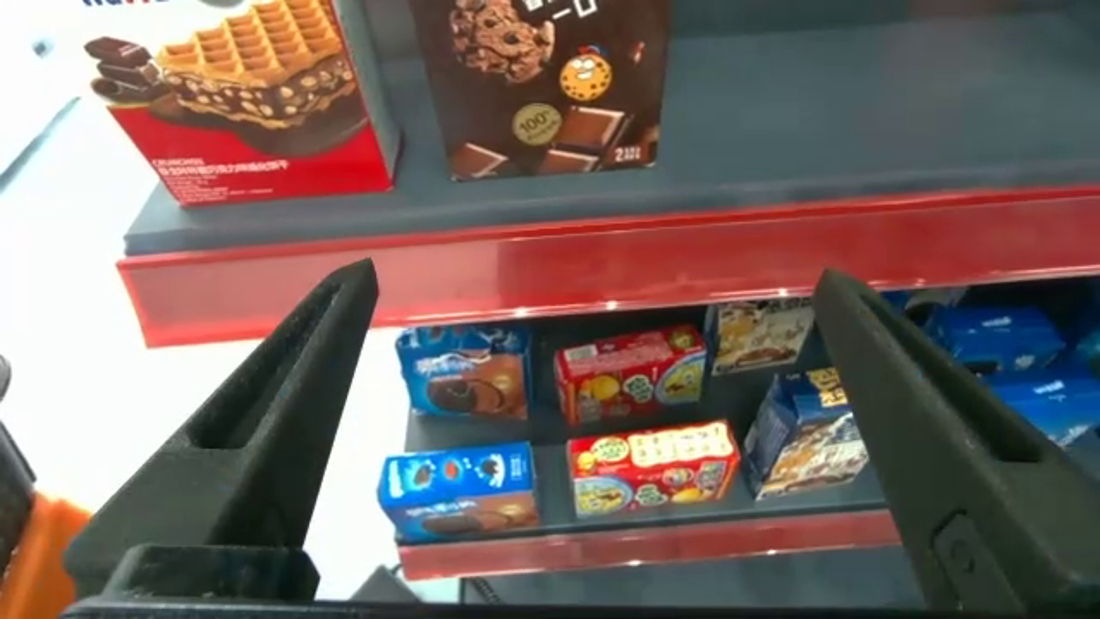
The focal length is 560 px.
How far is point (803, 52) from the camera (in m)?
0.293
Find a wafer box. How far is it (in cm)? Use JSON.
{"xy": [232, 86], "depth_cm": 18.4}
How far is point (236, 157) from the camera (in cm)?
20.4
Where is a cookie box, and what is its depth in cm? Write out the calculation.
Location: (542, 78)
Opposite edges: (432, 90), (662, 90)
Apparent span = 662 - 432 = 230 px
Actual span ~ 8.0 cm
Depth = focal length * actual span / apparent span = 560 * 8.0 / 230 = 19.5 cm
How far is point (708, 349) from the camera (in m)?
0.577
